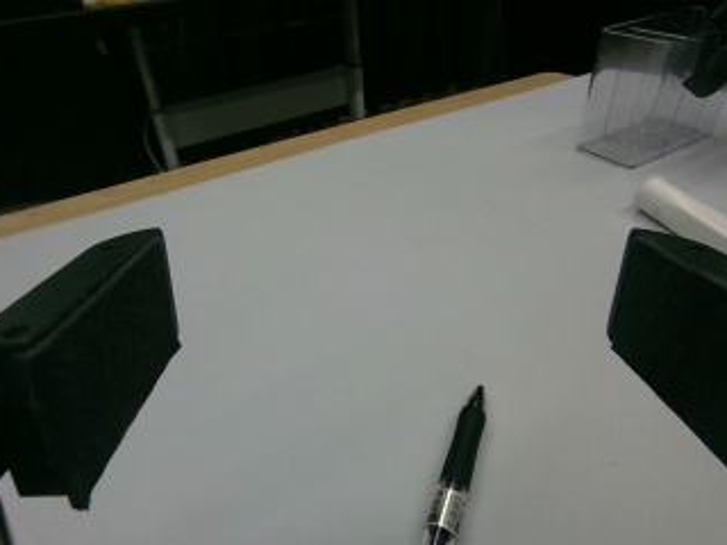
The surface at (x=639, y=384) is at a depth of 0.232 metres.
The vector from the pen at (x=457, y=471) to the white tube at (x=703, y=219) has a length of 0.239 metres.
The range from the camera to the surface at (x=203, y=223) is 0.390 metres.
Compared with the pen at (x=457, y=471), the white tube at (x=703, y=219) is farther from the lens by 0.118 metres.
The range from the camera to the surface at (x=71, y=432) is 0.064 metres.
From the viewpoint of this photo, the surface at (x=244, y=405) is 0.238 metres away.
The estimated depth of the surface at (x=582, y=398) from the camera is 0.229 metres.
Going straight from the surface at (x=203, y=223) to the surface at (x=71, y=432) covers 0.343 metres.
